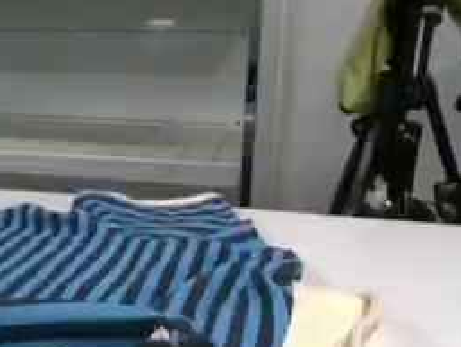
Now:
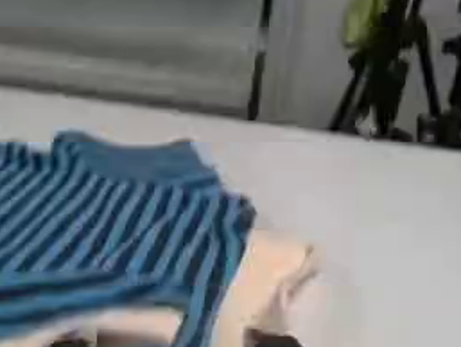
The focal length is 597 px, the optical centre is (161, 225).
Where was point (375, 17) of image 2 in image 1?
[375, 76]
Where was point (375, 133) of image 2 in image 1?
[390, 206]
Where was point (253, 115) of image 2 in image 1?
[246, 195]
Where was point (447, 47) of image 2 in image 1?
out of view
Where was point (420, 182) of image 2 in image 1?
out of view
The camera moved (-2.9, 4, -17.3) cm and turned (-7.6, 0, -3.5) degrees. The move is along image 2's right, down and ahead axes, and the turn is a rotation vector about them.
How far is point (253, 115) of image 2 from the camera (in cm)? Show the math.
In image 1: (246, 195)
Lens distortion: small
With the camera's turn undone = (246, 195) rotated by (7.6, 0, 3.5) degrees = (251, 120)
Disparity in y = 120 − 115 = 5 px, too small to triangulate
Depth by eye ≈ 106.9 cm
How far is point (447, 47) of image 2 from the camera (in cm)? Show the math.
In image 1: out of view, so can't triangulate
Depth by eye ≈ 113.6 cm
